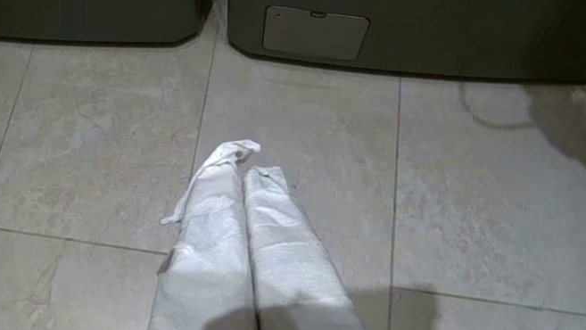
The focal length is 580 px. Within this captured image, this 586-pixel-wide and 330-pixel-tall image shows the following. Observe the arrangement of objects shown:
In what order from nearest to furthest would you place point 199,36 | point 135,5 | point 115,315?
point 115,315, point 135,5, point 199,36

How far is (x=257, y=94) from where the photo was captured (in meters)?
1.064

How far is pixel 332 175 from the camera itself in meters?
1.005

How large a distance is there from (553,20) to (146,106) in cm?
65.9

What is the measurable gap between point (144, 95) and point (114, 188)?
192mm

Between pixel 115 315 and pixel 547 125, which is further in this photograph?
pixel 547 125

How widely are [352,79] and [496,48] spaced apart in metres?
0.234

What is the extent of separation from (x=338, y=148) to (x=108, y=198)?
0.404 m

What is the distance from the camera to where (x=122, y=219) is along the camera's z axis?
92.6 cm

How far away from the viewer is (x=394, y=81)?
110.3 cm

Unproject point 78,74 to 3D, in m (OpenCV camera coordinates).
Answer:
(-0.405, -0.172, 1.044)

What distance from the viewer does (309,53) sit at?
1054 mm

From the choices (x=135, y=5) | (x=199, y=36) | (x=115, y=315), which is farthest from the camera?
(x=199, y=36)

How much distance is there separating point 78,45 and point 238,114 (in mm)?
344

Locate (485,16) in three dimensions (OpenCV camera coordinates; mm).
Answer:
(282, -222, 957)

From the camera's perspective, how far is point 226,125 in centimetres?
102.7

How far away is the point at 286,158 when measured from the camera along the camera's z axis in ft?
3.310

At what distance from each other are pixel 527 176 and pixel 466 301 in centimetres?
25.2

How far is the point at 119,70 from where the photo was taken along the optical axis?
1.057 meters

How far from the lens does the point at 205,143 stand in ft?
3.304

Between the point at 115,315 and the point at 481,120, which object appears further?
the point at 481,120

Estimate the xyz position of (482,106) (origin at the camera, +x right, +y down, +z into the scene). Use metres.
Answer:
(0.322, -0.099, 1.097)

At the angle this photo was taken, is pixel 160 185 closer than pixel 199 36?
Yes
